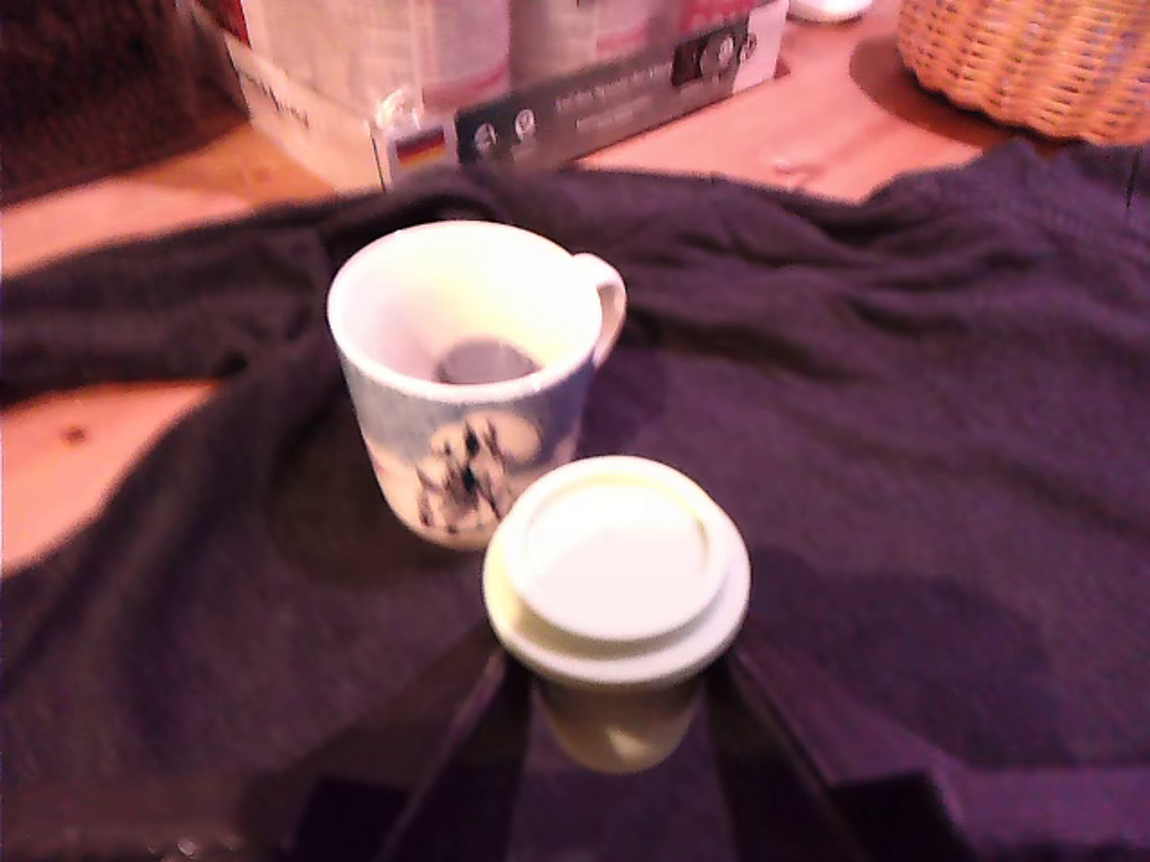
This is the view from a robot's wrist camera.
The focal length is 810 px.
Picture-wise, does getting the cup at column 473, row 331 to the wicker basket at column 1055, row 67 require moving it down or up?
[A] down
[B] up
[B]
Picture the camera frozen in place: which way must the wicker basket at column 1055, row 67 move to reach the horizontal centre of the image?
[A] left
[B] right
[A]
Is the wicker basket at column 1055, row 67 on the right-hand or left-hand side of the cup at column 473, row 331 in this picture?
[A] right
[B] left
[A]
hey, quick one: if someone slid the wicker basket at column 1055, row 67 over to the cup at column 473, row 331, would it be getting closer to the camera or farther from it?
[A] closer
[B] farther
[A]
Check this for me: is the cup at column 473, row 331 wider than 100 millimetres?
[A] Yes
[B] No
[B]
